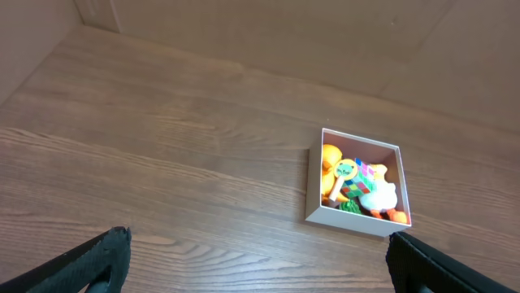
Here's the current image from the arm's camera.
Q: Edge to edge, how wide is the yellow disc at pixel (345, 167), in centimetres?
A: 4.5 cm
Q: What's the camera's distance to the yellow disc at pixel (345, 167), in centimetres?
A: 57.0 cm
